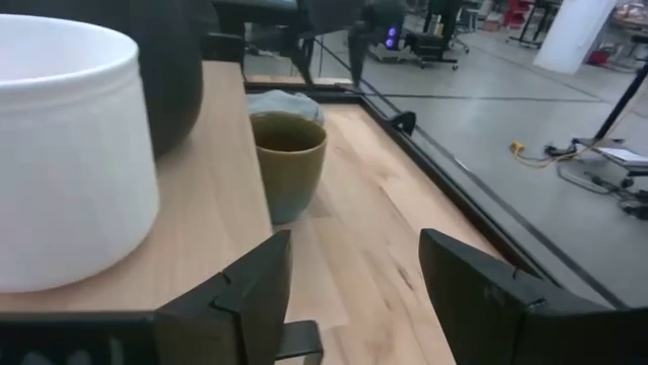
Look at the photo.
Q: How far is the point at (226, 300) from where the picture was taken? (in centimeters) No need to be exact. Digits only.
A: 6
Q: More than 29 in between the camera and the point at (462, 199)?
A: No
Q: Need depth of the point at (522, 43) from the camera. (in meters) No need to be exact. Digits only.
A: 5.80
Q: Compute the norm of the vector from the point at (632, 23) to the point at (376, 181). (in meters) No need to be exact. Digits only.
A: 6.47
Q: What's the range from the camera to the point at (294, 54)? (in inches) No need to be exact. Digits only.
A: 16
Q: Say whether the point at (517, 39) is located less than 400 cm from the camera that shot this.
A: No
